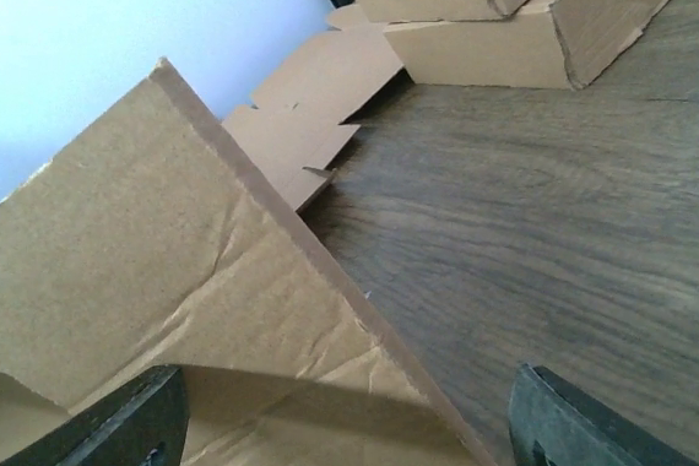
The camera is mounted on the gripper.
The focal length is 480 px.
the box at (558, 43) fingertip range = 27.8 cm
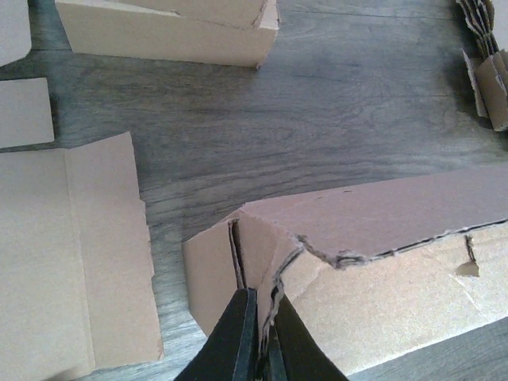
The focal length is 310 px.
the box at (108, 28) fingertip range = 26.7 cm
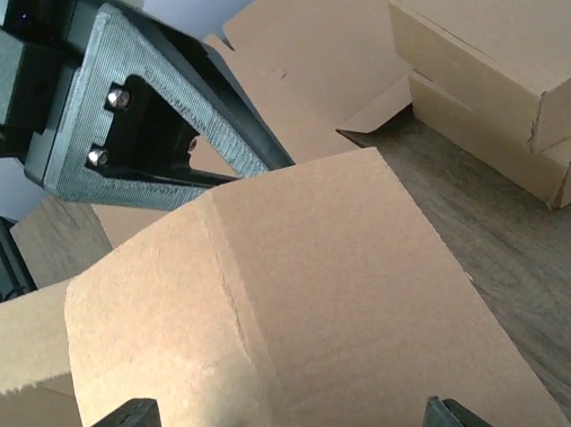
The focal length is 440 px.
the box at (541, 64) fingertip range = 33.2 cm
